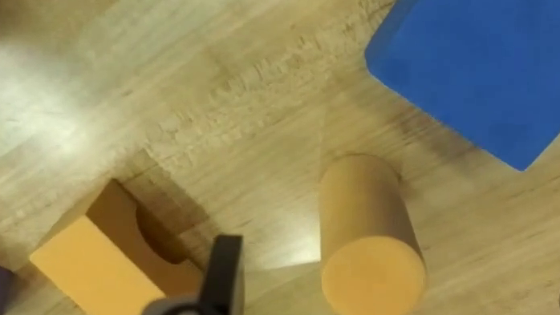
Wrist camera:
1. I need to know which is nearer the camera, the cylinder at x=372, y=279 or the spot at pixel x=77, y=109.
Should be the cylinder at x=372, y=279.
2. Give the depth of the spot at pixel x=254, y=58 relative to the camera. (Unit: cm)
Around 25.9 cm.
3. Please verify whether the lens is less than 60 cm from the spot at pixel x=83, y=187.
Yes
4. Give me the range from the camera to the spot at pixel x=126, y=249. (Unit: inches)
10.2 in from the camera.
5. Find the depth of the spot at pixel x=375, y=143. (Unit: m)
It's roughly 0.269 m from the lens.
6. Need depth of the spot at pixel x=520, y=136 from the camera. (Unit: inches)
Roughly 8.7 in.
